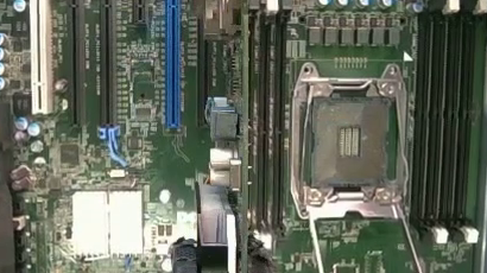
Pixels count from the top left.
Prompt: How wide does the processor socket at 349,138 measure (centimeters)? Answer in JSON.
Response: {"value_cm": 7.5}

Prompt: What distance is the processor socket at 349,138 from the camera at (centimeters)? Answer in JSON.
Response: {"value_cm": 30.6}

